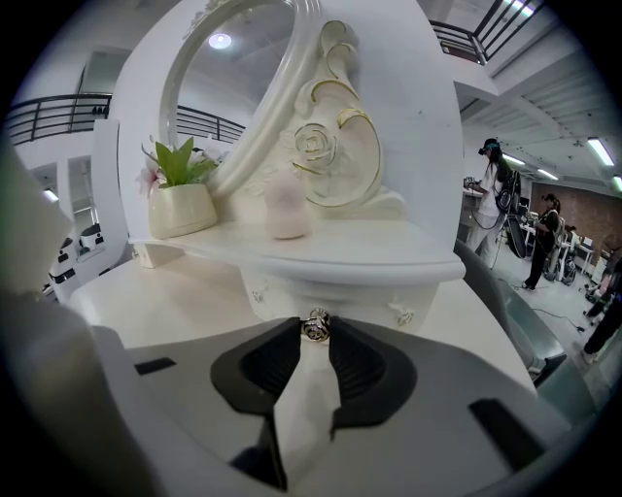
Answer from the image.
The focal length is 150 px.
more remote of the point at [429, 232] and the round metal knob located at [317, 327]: point at [429, 232]
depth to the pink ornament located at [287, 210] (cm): 11
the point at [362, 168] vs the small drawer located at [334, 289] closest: small drawer located at [334, 289]
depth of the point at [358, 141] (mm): 156
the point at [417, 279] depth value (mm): 68
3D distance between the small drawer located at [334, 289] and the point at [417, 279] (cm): 5
